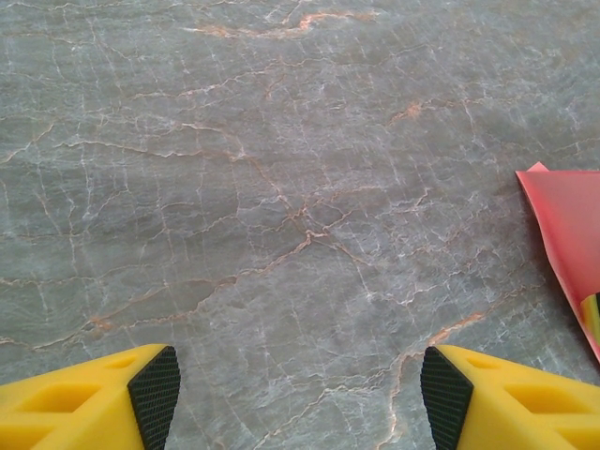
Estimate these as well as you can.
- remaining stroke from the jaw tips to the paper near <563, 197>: 21 cm
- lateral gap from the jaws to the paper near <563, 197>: 21 cm right
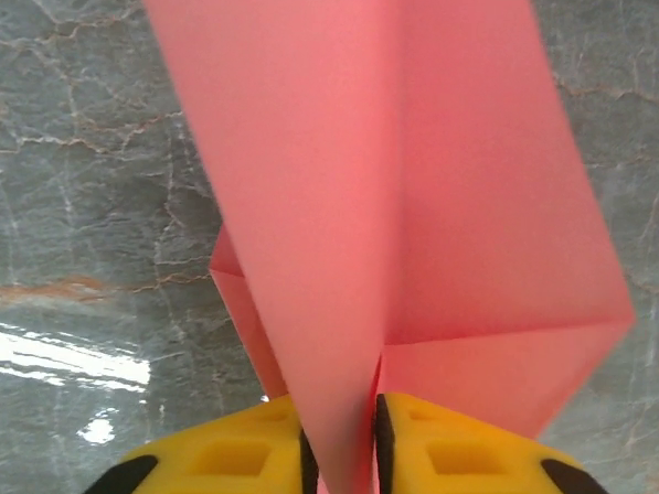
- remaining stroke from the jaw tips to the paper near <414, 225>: 4 cm
